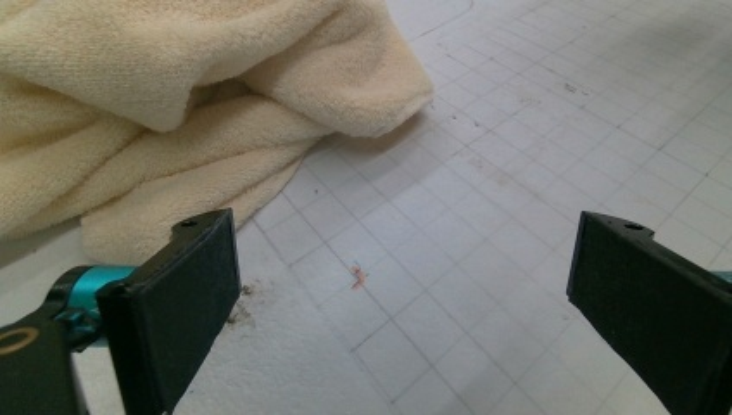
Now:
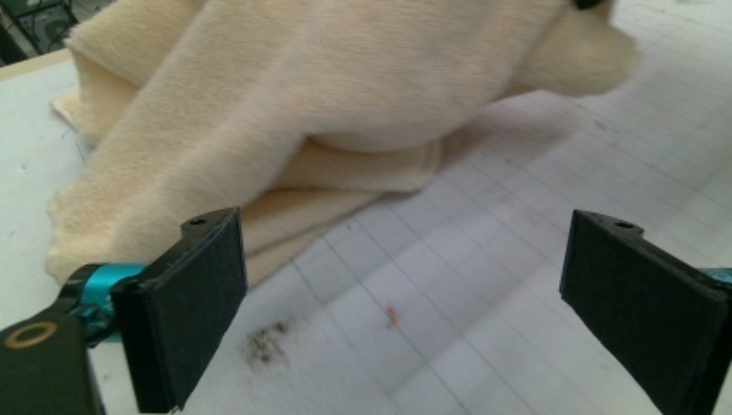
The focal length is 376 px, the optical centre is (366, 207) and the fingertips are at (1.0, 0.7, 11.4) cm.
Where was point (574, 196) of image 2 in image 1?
[541, 157]
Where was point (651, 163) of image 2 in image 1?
[619, 124]
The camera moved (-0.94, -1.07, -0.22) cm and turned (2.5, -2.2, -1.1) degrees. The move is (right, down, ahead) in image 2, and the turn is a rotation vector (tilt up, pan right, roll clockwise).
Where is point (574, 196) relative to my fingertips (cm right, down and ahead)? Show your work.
Match in image 1: (541, 157)
Lens distortion: small
Without the rotation = (541, 157) rotated by (-2.5, 2.2, 1.1) degrees = (559, 176)
Disparity in y = 176 - 196 = -20 px
Pixels from centre = 176 - 207 = -31 px
Depth = (focal length * move down - pixels from centre * move ahead) / disparity = (376 * (-1.07) - (-31) * (-0.22)) / (-20) = (-402.32 - 6.82) / (-20) = -409.14 / (-20) = 20.5 cm
Right of the camera = (x - centre x) * depth / focal length = (574 - 366) * 20.5 / 376 = 11.3 cm
Down from the camera = (y - centre y) * depth / focal length = (196 - 207) * 20.5 / 376 = -0.6 cm
From the fingertips = (right, down, depth) - fingertips = (11.3, -0.6, 20.5) - (1.0, 0.7, 11.4) = (10.3, -1.3, 9.1) cm
Would closing now pinch that exact spot? no
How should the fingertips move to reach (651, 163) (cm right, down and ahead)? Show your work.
Match in image 1: (619, 124)
Lens distortion: small
Without the rotation = (619, 124) rotated by (-2.5, 2.2, 1.1) degrees = (640, 144)
Disparity in y = 144 - 163 = -19 px
Pixels from centre = 144 - 207 = -63 px
Depth = (focal length * move down - pixels from centre * move ahead) / disparity = (376 * (-1.07) - (-63) * (-0.22)) / (-19) = (-402.32 - 13.86) / (-19) = -416.18 / (-19) = 21.9 cm
Right of the camera ~ 16.8 cm
Down from the camera ~ -2.6 cm
From the fingertips = (right, down, depth) - fingertips = (16.8, -2.6, 21.9) - (1.0, 0.7, 11.4) = (15.8, -3.3, 10.5) cm
Would closing now pinch that exact spot? no
